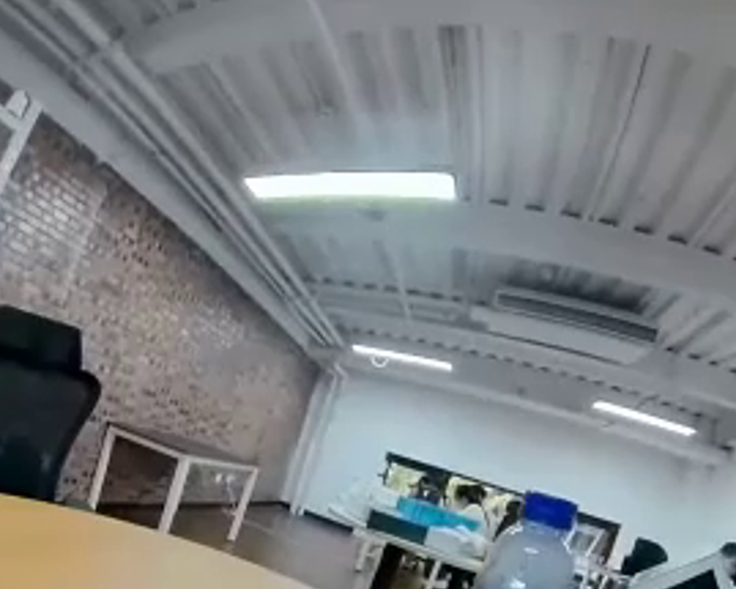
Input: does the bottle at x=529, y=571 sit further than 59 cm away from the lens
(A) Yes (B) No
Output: B
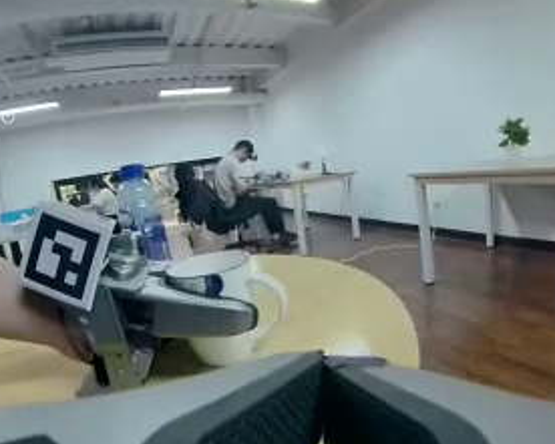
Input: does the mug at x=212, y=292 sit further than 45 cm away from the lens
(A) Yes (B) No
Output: B
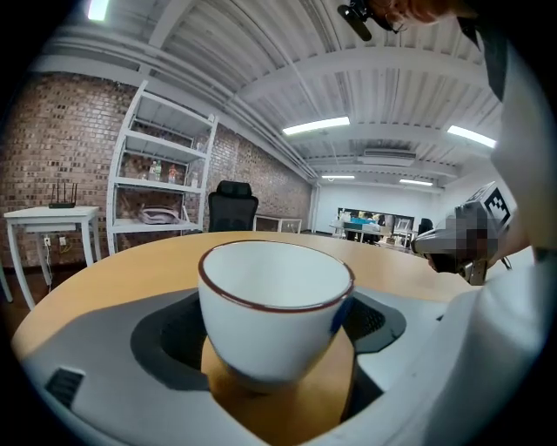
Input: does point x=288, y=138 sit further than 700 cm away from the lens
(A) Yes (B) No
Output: B
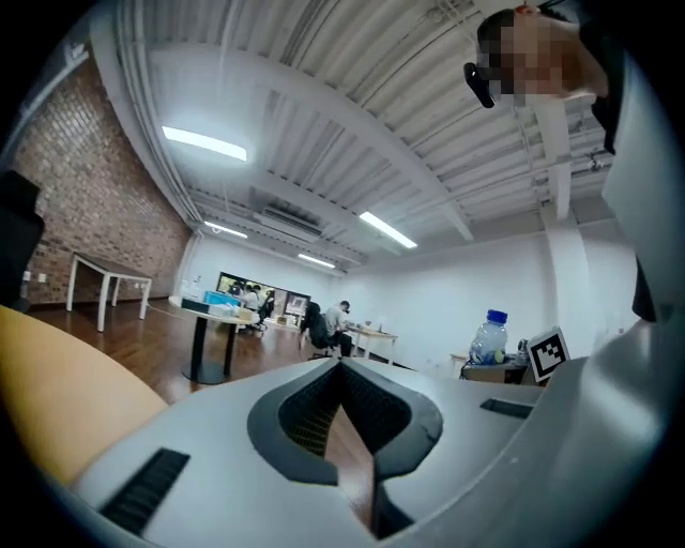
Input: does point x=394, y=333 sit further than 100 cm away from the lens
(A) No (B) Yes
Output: B
